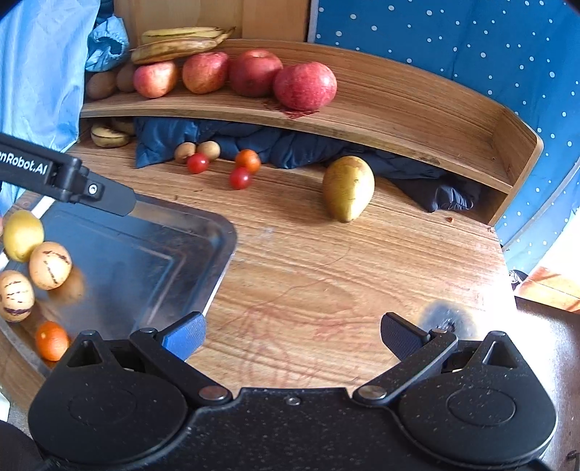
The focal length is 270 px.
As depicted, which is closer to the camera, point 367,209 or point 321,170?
point 367,209

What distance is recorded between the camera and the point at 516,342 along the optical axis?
0.187 meters

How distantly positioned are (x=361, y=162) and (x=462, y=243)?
0.483 ft

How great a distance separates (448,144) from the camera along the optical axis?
0.889ft

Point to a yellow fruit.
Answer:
(23, 236)

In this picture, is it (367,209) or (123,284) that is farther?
(367,209)

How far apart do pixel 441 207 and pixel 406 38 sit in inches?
8.75

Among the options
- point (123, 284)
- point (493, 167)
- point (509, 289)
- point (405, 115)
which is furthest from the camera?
point (405, 115)

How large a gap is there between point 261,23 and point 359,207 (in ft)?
0.949

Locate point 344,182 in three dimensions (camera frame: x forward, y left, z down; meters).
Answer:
(0.243, -0.047, -0.062)

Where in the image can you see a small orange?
(52, 341)

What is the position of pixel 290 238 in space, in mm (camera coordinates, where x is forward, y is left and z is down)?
(251, 3, -10)

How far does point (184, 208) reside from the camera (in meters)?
0.244

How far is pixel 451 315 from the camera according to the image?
20.9 centimetres

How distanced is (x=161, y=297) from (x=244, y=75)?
0.256 m

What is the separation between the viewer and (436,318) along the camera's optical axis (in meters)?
0.207

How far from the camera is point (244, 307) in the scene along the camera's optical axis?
205mm

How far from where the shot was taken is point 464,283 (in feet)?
0.757

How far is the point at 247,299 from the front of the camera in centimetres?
20.9
